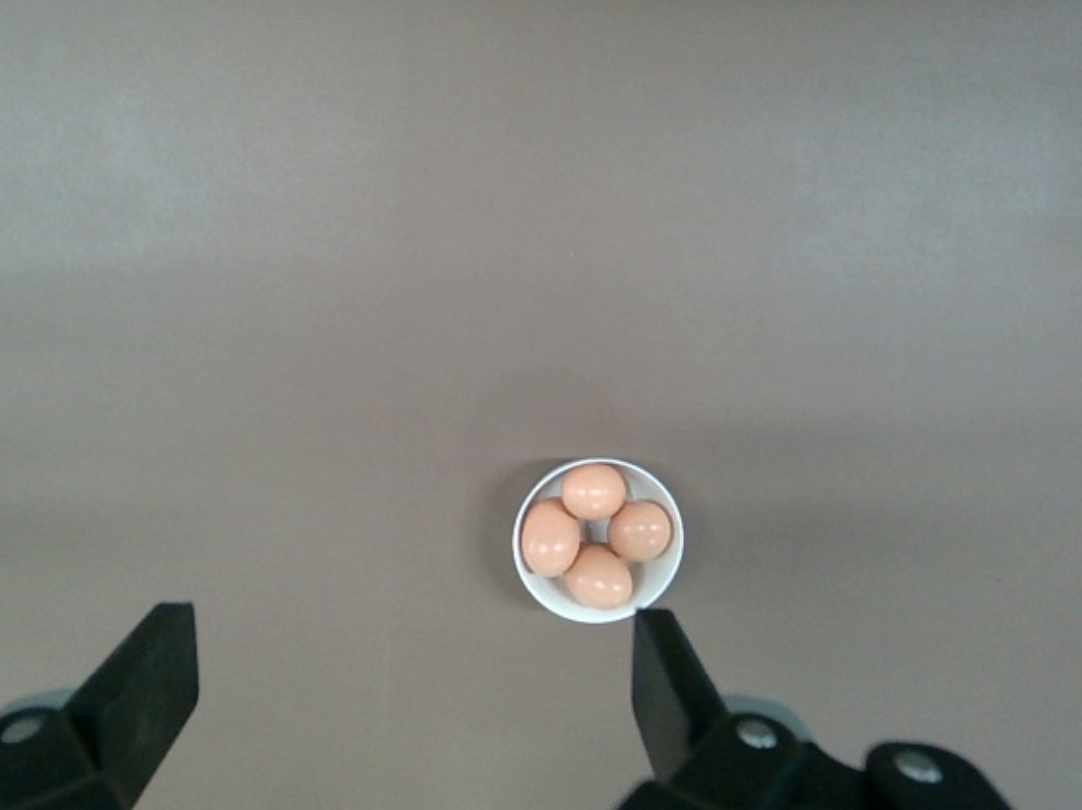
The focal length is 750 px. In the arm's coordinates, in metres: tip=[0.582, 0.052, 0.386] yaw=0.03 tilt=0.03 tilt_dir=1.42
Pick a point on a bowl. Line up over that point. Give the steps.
Bowl: at (651, 576)
Where the gripper would land: (448, 390)
Offset right in the image ≈ 0.143 m
Offset up in the image ≈ -0.130 m
Image right, in the arm's axes = (cos(yaw), sin(yaw)) = (cos(0.03), sin(0.03)) = (1.000, 0.030)
Image up, in the arm's axes = (-sin(yaw), cos(yaw)) = (-0.030, 1.000)
Move = offset right · image right + offset up · image up = 0.143 · (1.000, 0.030) + (-0.130) · (-0.030, 1.000) = (0.147, -0.126) m
Target = tip + move = (0.582, 0.052) + (0.147, -0.126) = (0.729, -0.074) m
Length of the move = √(0.147² + (-0.126)²) = 0.194 m
Lined up before the move (within 0.02 m)? 0.194 ≥ 0.02, so no
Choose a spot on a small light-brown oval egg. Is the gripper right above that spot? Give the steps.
Small light-brown oval egg: at (640, 531)
Where the gripper would land: (448, 390)
Offset right in the image ≈ 0.132 m
Offset up in the image ≈ -0.096 m
Image right, in the arm's axes = (cos(yaw), sin(yaw)) = (cos(0.03), sin(0.03)) = (1.000, 0.030)
Image up, in the arm's axes = (-sin(yaw), cos(yaw)) = (-0.030, 1.000)
Move = offset right · image right + offset up · image up = 0.132 · (1.000, 0.030) + (-0.096) · (-0.030, 1.000) = (0.135, -0.092) m
Target = tip + move = (0.582, 0.052) + (0.135, -0.092) = (0.717, -0.040) m
Length of the move = √(0.135² + (-0.092)²) = 0.163 m
Lined up (within 0.02 m)? 0.163 ≥ 0.02, so no
